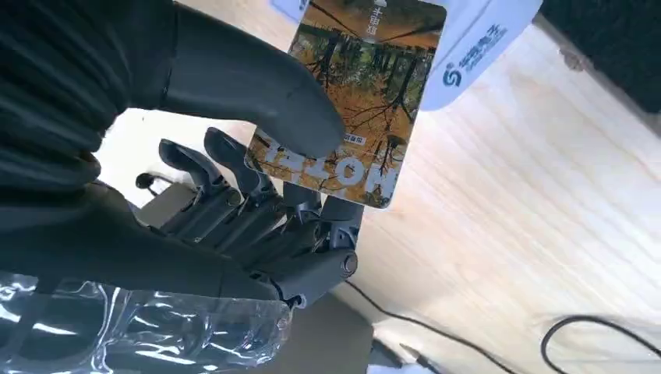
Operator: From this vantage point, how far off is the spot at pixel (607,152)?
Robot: 19.1 centimeters
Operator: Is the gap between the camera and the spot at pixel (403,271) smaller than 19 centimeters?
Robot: no
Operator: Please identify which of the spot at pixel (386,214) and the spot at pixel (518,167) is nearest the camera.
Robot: the spot at pixel (518,167)
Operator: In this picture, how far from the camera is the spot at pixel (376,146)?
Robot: 11.9 centimeters
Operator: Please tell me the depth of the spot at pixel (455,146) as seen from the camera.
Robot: 23.4 centimeters
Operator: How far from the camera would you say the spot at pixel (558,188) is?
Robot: 22.1 centimeters
